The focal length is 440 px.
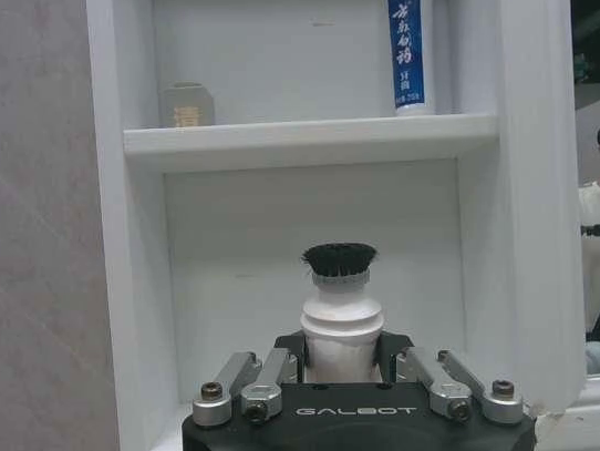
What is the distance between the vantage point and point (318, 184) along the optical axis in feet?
1.268

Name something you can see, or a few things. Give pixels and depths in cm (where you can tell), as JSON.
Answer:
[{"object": "small pale jar", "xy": [186, 105], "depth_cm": 32.8}, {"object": "blue-labelled tube", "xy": [405, 40], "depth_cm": 35.4}, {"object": "black cap", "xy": [341, 260]}, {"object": "cabinet", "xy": [297, 140], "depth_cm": 29.6}]

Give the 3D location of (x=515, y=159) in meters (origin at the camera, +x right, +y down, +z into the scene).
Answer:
(0.139, -0.043, 0.277)

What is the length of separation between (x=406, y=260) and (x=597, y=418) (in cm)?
17.9

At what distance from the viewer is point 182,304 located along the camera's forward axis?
1.226 ft

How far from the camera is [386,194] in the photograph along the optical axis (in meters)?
0.386

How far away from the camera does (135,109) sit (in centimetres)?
31.6

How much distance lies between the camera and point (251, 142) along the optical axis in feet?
0.974

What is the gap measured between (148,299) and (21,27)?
253mm

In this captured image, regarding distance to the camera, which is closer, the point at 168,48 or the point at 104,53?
the point at 104,53

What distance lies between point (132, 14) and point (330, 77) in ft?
0.521

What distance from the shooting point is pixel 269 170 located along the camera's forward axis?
0.386 meters

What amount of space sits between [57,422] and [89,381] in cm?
4.1

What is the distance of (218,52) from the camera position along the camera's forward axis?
1.243 feet

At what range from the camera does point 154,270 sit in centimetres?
33.0

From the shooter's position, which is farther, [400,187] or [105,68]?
[400,187]

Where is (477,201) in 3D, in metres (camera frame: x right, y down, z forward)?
(0.141, -0.019, 0.342)

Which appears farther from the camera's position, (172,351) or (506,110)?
(172,351)
